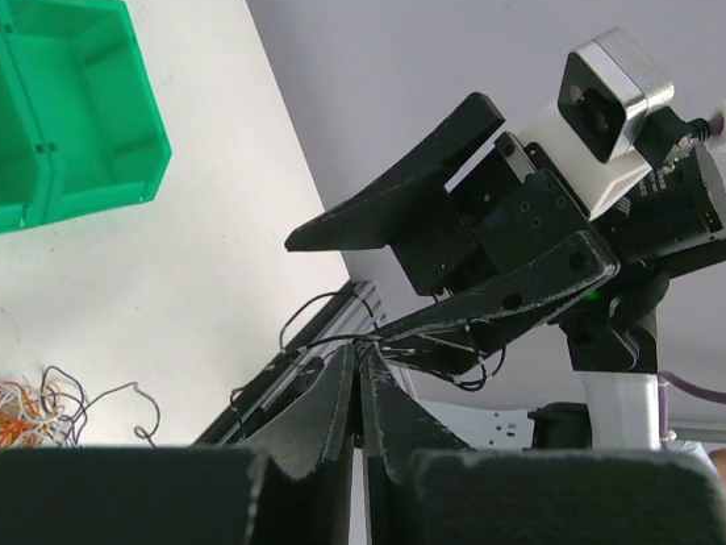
Question: At what distance from the camera does the spot at pixel (0,123) appear?
Answer: 41 centimeters

Question: Between the spot at pixel (649,98) and the spot at pixel (547,137), what's closest to the camera?
Answer: The spot at pixel (649,98)

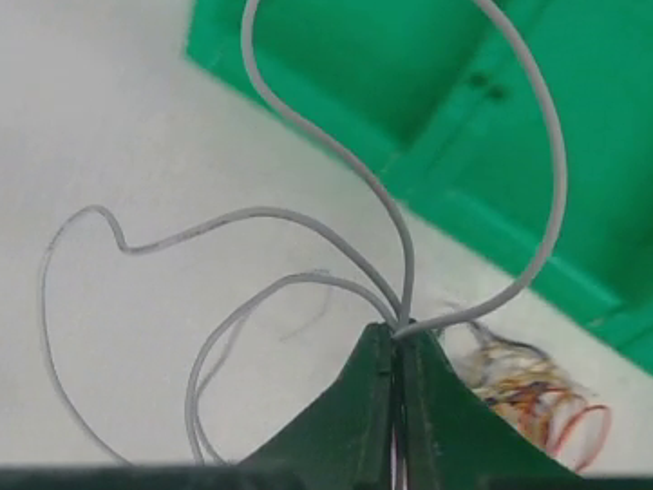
Question: At what distance from the camera does the spot at pixel (268,118) appear?
Answer: 35 centimeters

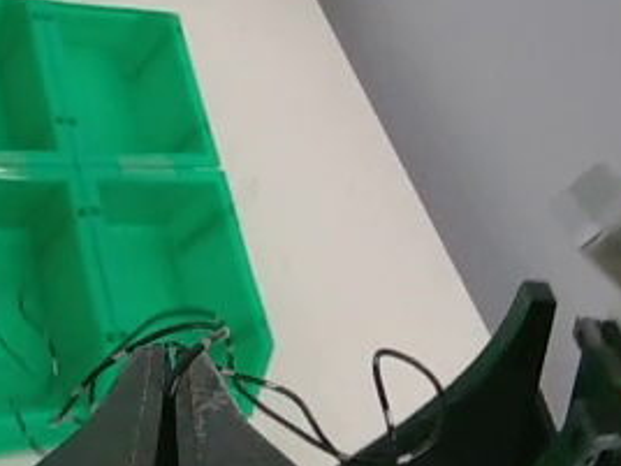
Question: At what distance from the camera does the spot at pixel (242,295) appear?
Answer: 66 centimeters

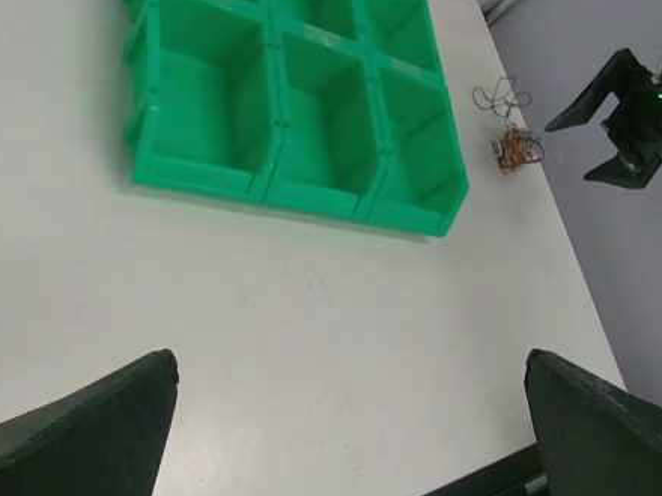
Question: At what distance from the camera does the spot at pixel (112,432) appear?
Answer: 11 centimeters

